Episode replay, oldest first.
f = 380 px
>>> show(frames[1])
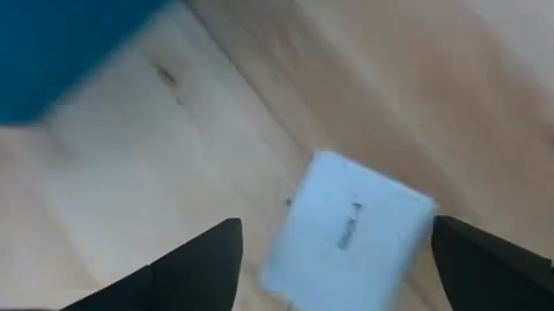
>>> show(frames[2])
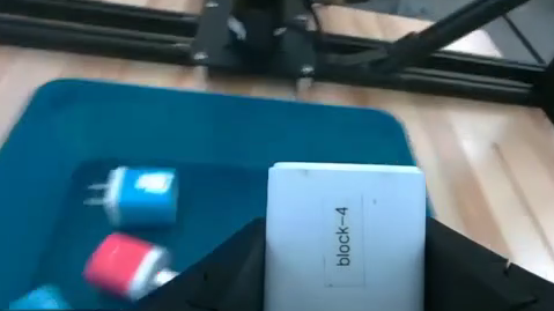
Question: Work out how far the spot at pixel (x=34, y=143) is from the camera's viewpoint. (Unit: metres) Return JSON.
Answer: {"value_m": 0.253}

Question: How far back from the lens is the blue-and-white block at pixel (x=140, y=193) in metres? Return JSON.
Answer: {"value_m": 0.256}

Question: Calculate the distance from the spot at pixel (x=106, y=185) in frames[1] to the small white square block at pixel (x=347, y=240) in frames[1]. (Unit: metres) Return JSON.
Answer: {"value_m": 0.122}

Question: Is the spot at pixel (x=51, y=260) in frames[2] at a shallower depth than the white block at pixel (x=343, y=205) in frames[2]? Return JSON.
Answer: {"value": false}

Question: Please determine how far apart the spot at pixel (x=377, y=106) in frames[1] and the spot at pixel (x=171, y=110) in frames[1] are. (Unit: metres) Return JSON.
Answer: {"value_m": 0.088}

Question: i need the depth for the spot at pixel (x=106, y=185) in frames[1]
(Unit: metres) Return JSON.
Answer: {"value_m": 0.172}

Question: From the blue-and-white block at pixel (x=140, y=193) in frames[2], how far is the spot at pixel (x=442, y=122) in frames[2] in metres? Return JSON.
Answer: {"value_m": 0.330}

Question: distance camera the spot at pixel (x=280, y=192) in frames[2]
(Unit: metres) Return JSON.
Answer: {"value_m": 0.094}

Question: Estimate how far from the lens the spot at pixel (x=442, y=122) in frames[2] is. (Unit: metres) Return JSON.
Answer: {"value_m": 0.418}

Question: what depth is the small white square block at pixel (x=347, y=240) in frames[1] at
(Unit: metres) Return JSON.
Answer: {"value_m": 0.093}

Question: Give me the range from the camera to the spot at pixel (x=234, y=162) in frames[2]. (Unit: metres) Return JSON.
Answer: {"value_m": 0.321}

